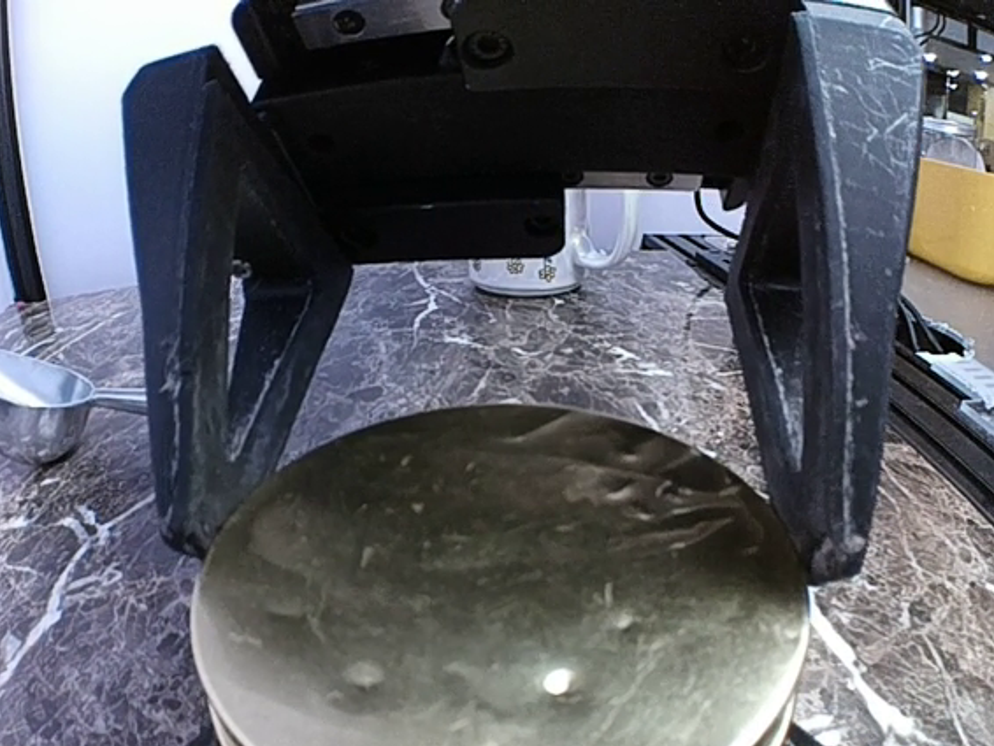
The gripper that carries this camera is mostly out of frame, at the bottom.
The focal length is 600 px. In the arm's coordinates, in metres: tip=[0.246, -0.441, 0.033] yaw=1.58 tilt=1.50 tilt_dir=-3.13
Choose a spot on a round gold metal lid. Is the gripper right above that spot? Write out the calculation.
Round gold metal lid: pixel (496, 624)
Spot straight below the gripper: (497, 743)
Error right in the image: about 0.001 m
Error up in the image: about -0.008 m (measured in the arm's xy plane; from this camera angle, the point appears above the landing spot)
Image right, in the arm's axes = (cos(yaw), sin(yaw)) = (cos(1.58), sin(1.58)) = (-0.009, 1.000)
Image up, in the arm's axes = (-sin(yaw), cos(yaw)) = (-1.000, -0.009)
Move = error right * image right + error up * image up = 0.001 * (-0.009, 1.000) + (-0.008) * (-1.000, -0.009) = (0.008, 0.001) m
Goal = tip + move = (0.246, -0.441) + (0.008, 0.001) = (0.254, -0.440) m
Distance to move = sqrt(0.008^2 + 0.001^2) = 0.008 m
Lined up (within 0.02 m)? 0.008 < 0.02, so yes
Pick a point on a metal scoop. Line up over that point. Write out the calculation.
Metal scoop: pixel (20, 404)
Spot straight below the gripper: (497, 743)
Error right in the image: about -0.192 m
Error up in the image: about 0.119 m
Image right, in the arm's axes = (cos(yaw), sin(yaw)) = (cos(1.58), sin(1.58)) = (-0.009, 1.000)
Image up, in the arm's axes = (-sin(yaw), cos(yaw)) = (-1.000, -0.009)
Move = error right * image right + error up * image up = -0.192 * (-0.009, 1.000) + 0.119 * (-1.000, -0.009) = (-0.117, -0.193) m
Goal = tip + move = (0.246, -0.441) + (-0.117, -0.193) = (0.129, -0.634) m
Distance to move = sqrt((-0.117)^2 + (-0.193)^2) = 0.226 m
Lined up to begin with (within 0.02 m)? 0.226 >= 0.02, so no
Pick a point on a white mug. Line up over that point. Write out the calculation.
White mug: pixel (520, 276)
Spot straight below the gripper: (497, 743)
Error right in the image: about 0.020 m
Error up in the image: about 0.340 m
Image right, in the arm's axes = (cos(yaw), sin(yaw)) = (cos(1.58), sin(1.58)) = (-0.009, 1.000)
Image up, in the arm's axes = (-sin(yaw), cos(yaw)) = (-1.000, -0.009)
Move = error right * image right + error up * image up = 0.020 * (-0.009, 1.000) + 0.340 * (-1.000, -0.009) = (-0.340, 0.017) m
Goal = tip + move = (0.246, -0.441) + (-0.340, 0.017) = (-0.094, -0.424) m
Distance to move = sqrt((-0.340)^2 + 0.017^2) = 0.340 m
Lined up to begin with (within 0.02 m)? 0.340 >= 0.02, so no
